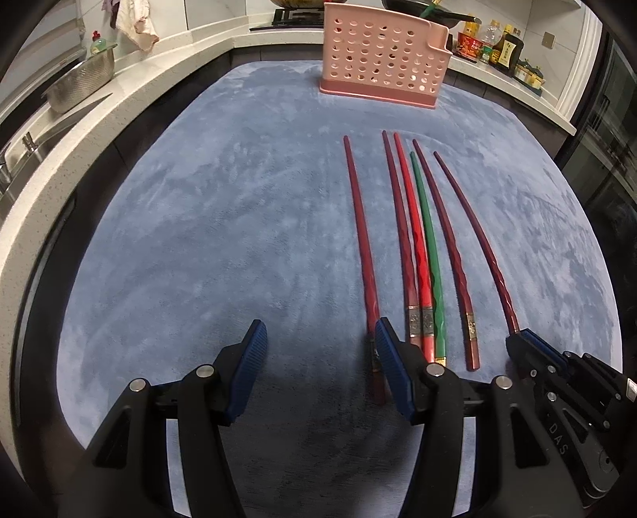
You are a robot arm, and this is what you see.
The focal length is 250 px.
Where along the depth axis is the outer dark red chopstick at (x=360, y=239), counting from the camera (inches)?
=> 6.8 inches.
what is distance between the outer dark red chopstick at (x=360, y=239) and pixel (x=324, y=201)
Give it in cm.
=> Best guess: 4.3 centimetres.
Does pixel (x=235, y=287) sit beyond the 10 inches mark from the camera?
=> no
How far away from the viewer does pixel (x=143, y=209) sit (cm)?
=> Somewhere near 18.3 centimetres.
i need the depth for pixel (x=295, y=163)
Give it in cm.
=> Looks like 21.2 centimetres.
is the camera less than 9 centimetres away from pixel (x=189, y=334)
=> no
